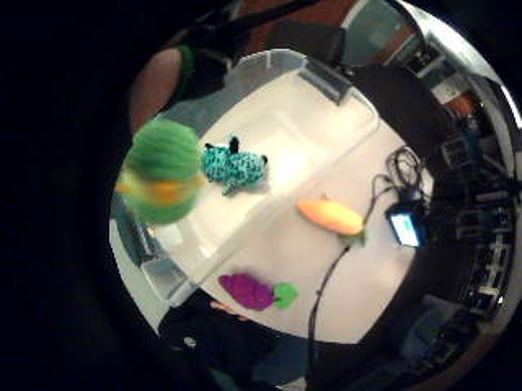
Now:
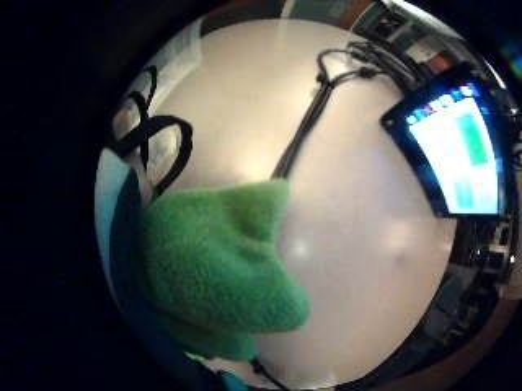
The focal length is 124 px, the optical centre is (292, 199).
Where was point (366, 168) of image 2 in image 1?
[374, 227]
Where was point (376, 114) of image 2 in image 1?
[383, 208]
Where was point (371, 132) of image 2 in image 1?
[379, 216]
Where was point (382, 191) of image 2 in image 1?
[377, 233]
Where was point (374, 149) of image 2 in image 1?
[378, 221]
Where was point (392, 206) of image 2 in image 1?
[379, 238]
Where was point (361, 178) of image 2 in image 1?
[372, 229]
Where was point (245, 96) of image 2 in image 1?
[351, 200]
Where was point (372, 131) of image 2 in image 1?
[379, 215]
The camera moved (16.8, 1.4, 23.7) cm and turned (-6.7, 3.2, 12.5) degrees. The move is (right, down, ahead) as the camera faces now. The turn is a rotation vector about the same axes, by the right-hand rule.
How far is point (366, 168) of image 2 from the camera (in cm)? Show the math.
Match in image 1: (374, 227)
Lens distortion: too large to triangulate
Estimated depth ≈ 8.1 cm
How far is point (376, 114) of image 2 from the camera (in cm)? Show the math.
Match in image 1: (383, 208)
Lens distortion: too large to triangulate
Estimated depth ≈ 8.7 cm
